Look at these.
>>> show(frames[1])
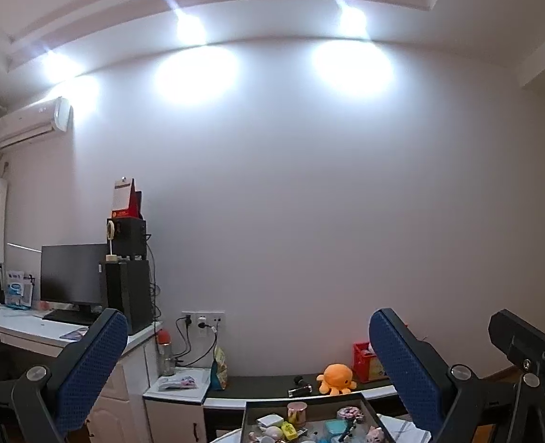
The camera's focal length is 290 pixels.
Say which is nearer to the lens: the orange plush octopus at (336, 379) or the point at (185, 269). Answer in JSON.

{"estimate": "orange plush octopus at (336, 379)"}

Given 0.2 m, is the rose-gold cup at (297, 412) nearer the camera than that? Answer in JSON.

{"estimate": false}

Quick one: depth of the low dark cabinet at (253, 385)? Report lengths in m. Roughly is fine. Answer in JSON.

{"estimate_m": 1.4}

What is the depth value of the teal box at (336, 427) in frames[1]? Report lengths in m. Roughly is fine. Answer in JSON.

{"estimate_m": 0.5}

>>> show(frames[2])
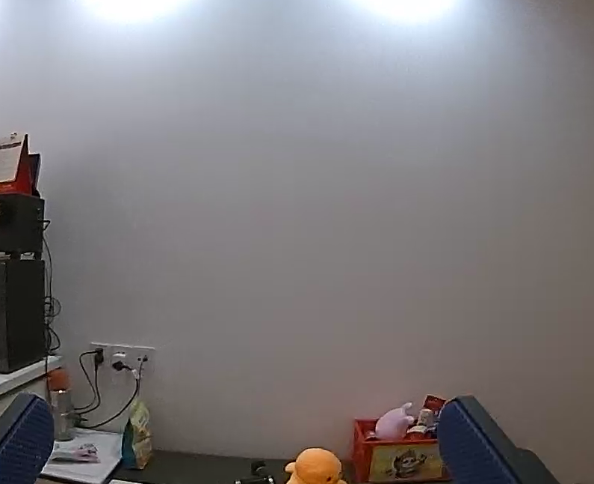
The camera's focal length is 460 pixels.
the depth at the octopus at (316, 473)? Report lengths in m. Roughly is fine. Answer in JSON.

{"estimate_m": 1.3}

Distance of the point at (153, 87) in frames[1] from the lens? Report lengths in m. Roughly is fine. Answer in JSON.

{"estimate_m": 1.7}

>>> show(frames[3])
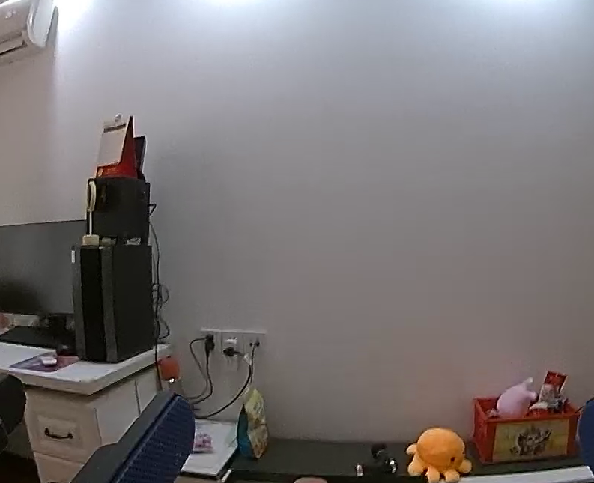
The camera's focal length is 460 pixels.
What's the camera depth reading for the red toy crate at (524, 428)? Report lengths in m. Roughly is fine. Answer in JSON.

{"estimate_m": 1.2}

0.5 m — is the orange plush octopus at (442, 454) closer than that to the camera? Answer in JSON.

{"estimate": false}

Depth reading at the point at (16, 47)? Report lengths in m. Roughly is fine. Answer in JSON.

{"estimate_m": 1.8}

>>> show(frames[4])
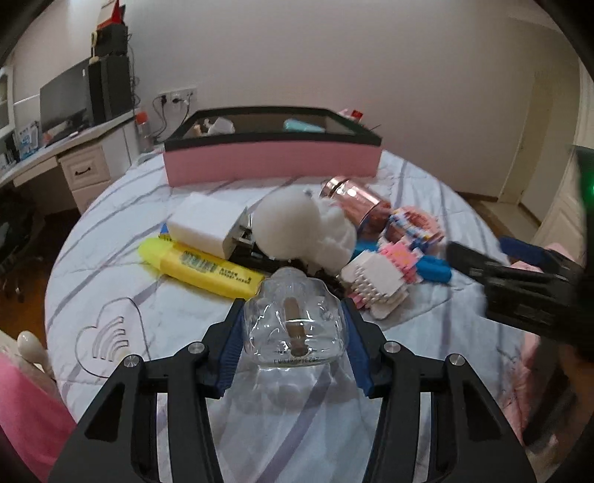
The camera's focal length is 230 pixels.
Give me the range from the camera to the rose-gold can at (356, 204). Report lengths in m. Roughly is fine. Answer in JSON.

{"estimate_m": 0.2}

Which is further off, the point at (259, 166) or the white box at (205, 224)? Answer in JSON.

{"estimate": "point at (259, 166)"}

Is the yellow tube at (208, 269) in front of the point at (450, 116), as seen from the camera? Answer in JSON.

{"estimate": true}

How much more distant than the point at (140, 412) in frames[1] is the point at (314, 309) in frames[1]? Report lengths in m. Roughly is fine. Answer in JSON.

{"estimate_m": 0.5}

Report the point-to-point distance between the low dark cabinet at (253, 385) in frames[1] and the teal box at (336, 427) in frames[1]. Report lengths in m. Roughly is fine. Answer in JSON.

{"estimate_m": 1.0}

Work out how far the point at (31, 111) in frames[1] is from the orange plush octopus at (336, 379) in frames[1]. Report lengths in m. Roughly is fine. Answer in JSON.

{"estimate_m": 2.7}

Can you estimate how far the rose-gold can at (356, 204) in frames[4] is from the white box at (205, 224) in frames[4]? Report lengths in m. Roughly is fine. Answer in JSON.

{"estimate_m": 0.1}

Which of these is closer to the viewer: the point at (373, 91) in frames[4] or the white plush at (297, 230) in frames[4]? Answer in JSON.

{"estimate": "white plush at (297, 230) in frames[4]"}

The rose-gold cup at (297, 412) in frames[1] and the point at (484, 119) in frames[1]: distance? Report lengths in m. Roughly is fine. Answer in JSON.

{"estimate_m": 2.3}

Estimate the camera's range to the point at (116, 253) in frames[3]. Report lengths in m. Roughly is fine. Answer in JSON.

{"estimate_m": 1.4}

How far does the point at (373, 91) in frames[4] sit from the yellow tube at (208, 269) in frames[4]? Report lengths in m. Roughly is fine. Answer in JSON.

{"estimate_m": 1.6}

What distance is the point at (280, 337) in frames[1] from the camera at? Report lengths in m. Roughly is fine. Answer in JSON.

{"estimate_m": 1.5}

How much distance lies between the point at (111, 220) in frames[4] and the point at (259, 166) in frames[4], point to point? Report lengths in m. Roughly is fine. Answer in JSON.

{"estimate_m": 0.2}

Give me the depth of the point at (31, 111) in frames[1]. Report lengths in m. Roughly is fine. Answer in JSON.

{"estimate_m": 1.5}

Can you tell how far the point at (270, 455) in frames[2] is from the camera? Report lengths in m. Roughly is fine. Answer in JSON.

{"estimate_m": 1.5}

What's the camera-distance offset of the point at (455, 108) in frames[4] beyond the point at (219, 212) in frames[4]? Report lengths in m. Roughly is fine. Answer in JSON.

{"estimate_m": 1.2}

